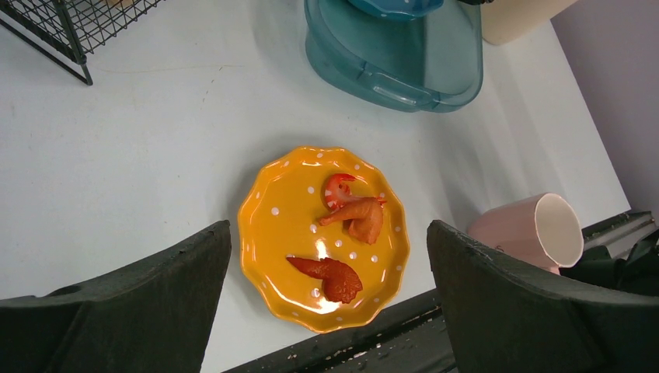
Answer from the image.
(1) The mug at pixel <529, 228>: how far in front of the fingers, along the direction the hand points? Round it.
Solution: The forward distance from the fingertips along the gripper's pointing direction to the mug at pixel <529, 228> is 12 centimeters.
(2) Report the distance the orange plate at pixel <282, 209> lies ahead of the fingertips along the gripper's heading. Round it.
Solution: Measured along the approach axis, the fingertips are short of the orange plate at pixel <282, 209> by 13 centimeters.
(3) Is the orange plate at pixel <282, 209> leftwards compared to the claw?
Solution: yes
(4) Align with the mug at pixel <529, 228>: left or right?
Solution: Compared with the jaws, the mug at pixel <529, 228> is off to the right.
